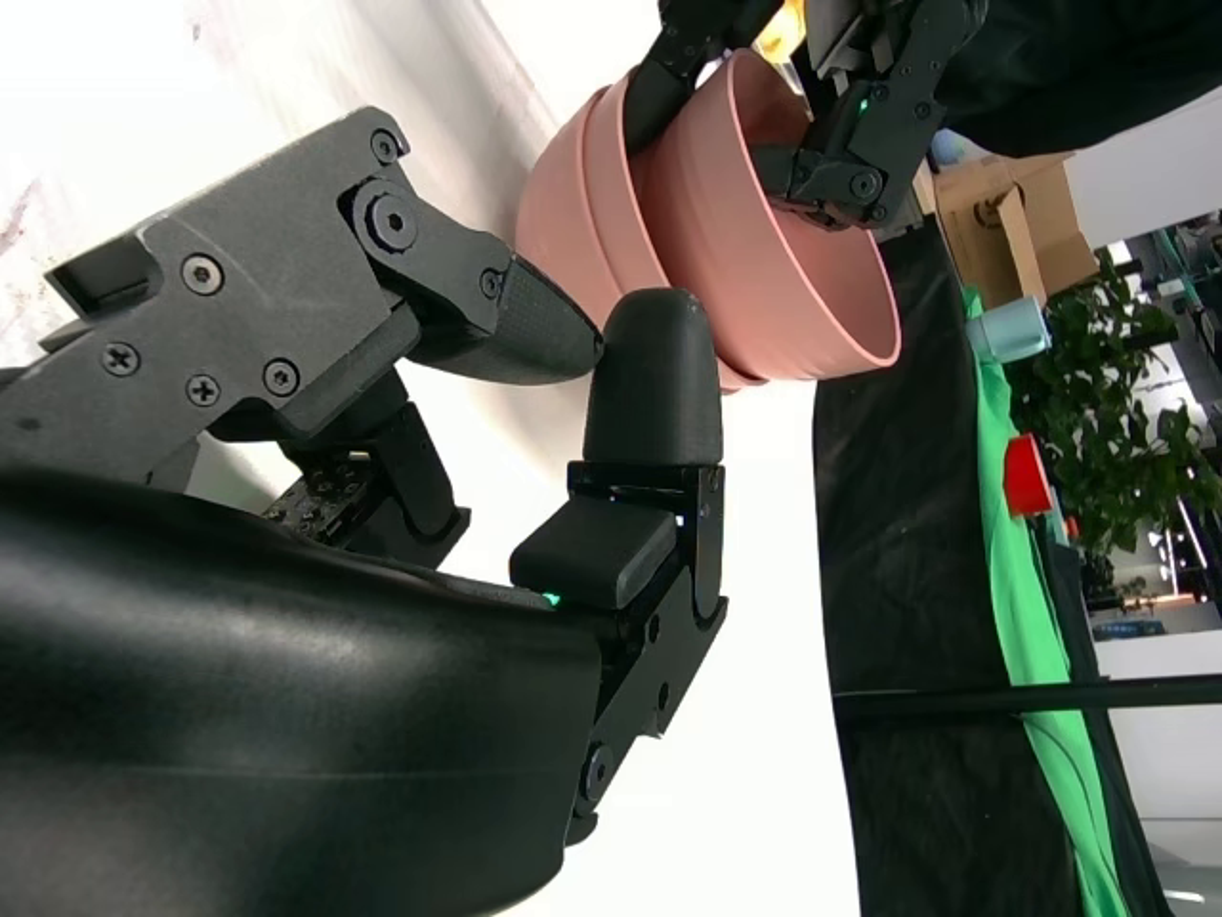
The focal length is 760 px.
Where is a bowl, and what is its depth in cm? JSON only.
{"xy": [795, 295], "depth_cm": 24.5}
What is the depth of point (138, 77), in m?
0.184
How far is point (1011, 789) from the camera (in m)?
0.720
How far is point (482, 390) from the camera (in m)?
0.271
